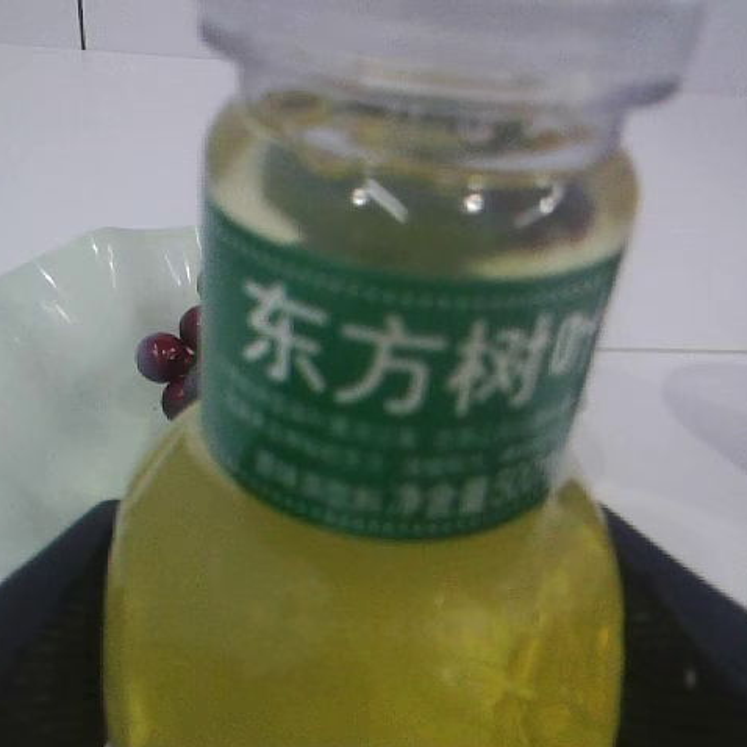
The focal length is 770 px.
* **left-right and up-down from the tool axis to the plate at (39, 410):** 11.0cm to the left, then 4.9cm down.
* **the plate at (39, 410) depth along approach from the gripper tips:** 15.3cm.
